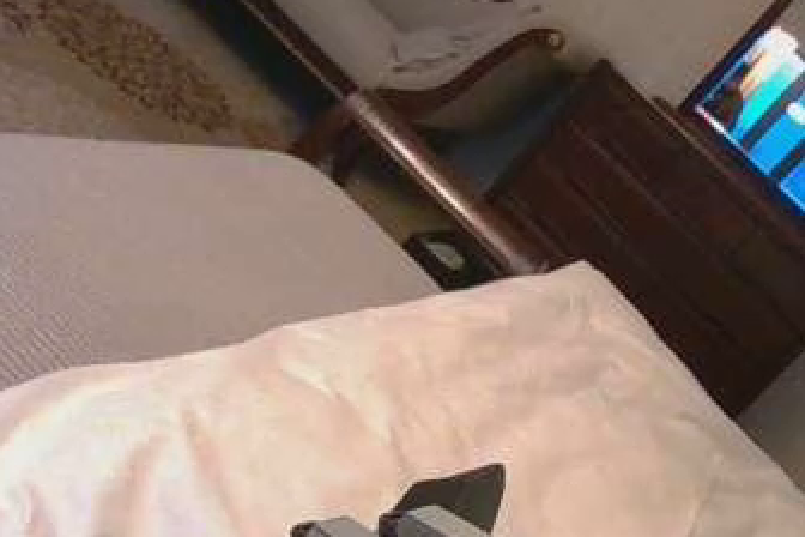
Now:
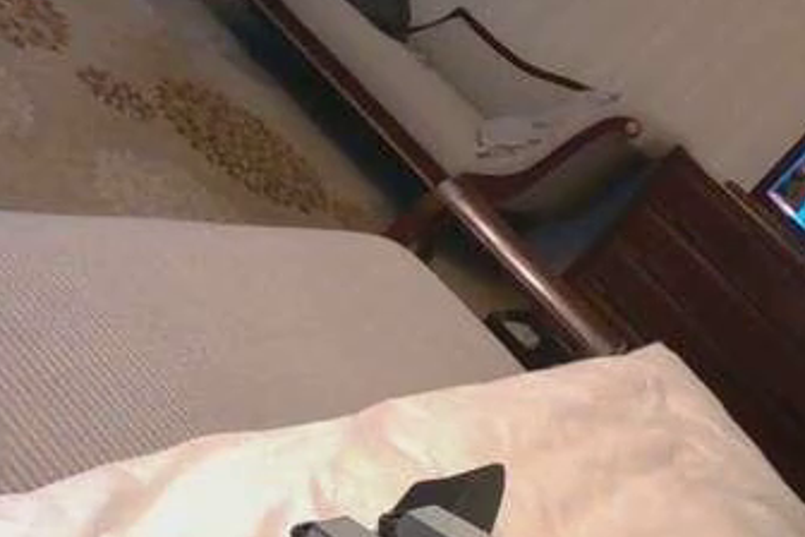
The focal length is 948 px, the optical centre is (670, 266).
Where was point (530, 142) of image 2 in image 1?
[448, 56]
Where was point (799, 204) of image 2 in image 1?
[728, 120]
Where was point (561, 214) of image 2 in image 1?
[482, 130]
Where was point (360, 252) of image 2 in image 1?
[270, 174]
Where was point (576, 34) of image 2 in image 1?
out of view
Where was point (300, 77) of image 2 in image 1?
out of view
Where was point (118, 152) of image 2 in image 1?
out of view
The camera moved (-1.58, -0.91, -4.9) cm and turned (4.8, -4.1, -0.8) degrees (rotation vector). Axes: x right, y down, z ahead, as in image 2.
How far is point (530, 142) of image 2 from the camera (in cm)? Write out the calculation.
Match in image 1: (448, 56)
Lens distortion: small
Corrected for the turn = (448, 56) rotated by (-4.8, 4.1, 0.8) degrees = (524, 138)
Parallax in x = 524 - 530 = -6 px, too small to triangulate
Depth ≈ 317.0 cm
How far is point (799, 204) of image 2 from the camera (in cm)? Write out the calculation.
Match in image 1: (728, 120)
Lens distortion: small
Corrected for the turn = (728, 120) rotated by (-4.8, 4.1, 0.8) degrees = (797, 201)
Parallax in y = 201 - 204 = -3 px, too small to triangulate
Depth ≈ 358.8 cm
